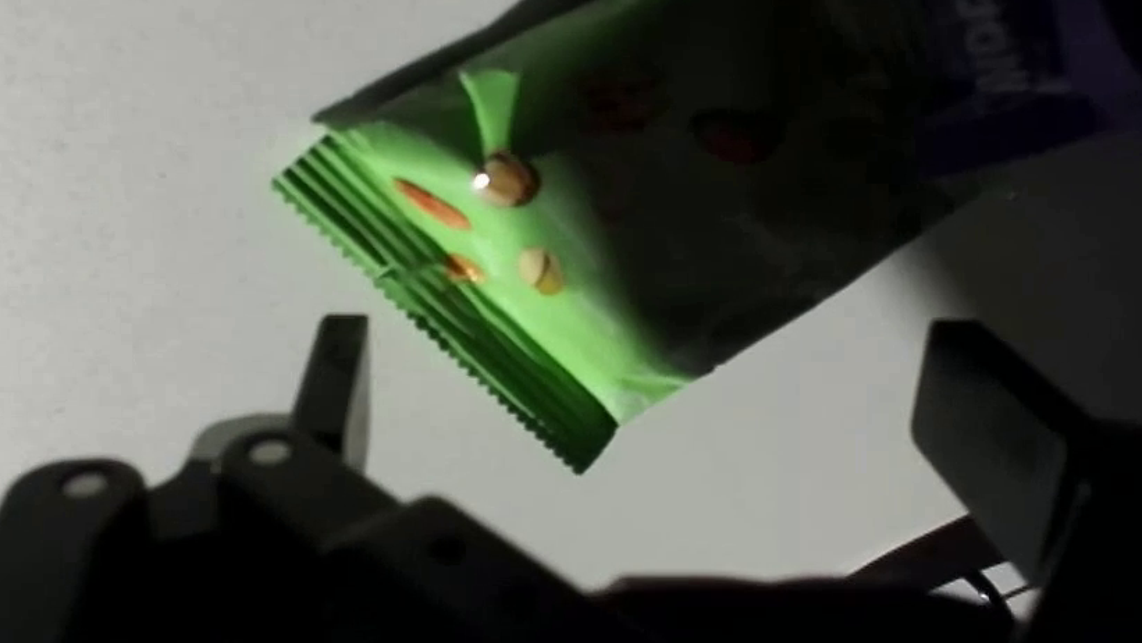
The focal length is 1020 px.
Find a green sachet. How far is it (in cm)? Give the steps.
Location: (626, 188)
Edges: (419, 324), (858, 14)
Size in the image = √((858 - 419)² + (324 - 14)²) = 537 px
Real size ≈ 9.0 cm
Depth = focal length × real size / size in the image = 1020 × 9.0 / 537 = 17.1 cm
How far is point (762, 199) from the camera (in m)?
0.16
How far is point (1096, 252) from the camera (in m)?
0.22
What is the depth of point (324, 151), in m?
0.17
